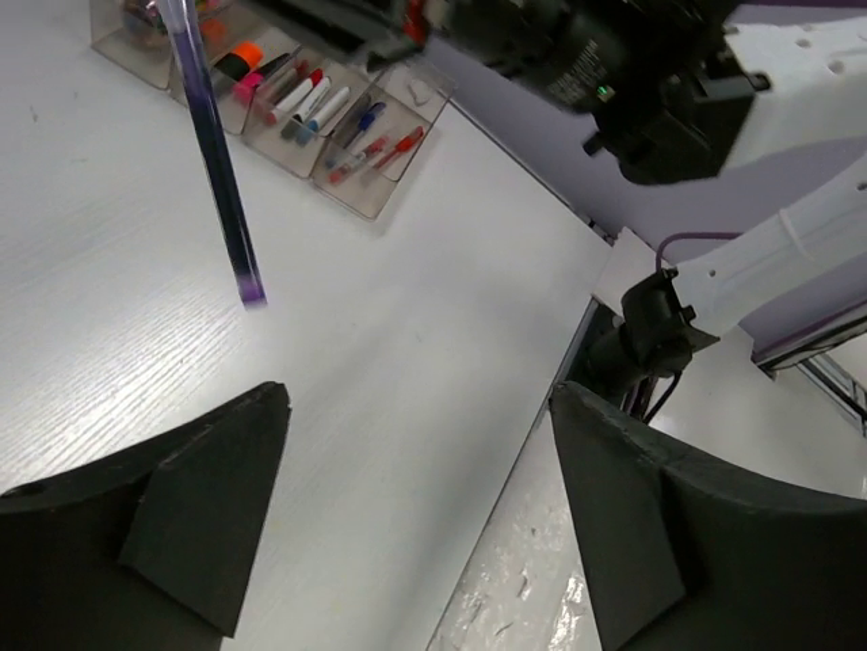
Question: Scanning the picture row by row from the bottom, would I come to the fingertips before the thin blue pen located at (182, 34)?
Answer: yes

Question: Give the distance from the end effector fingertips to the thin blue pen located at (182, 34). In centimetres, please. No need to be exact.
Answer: 14 centimetres

